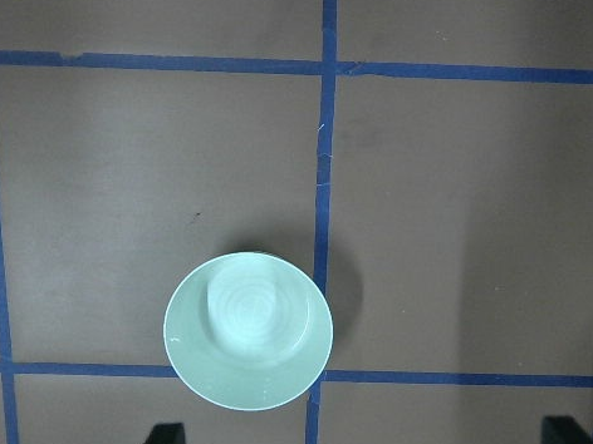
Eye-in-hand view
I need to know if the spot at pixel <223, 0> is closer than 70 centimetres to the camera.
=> Yes
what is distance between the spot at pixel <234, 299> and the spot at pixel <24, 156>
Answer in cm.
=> 18.5 centimetres
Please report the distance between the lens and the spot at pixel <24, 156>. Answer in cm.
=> 42.8 centimetres
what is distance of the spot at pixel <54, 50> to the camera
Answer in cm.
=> 41.1 centimetres
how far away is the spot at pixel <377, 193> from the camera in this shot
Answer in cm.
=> 42.8 centimetres
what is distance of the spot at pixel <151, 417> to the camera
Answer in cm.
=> 47.3 centimetres
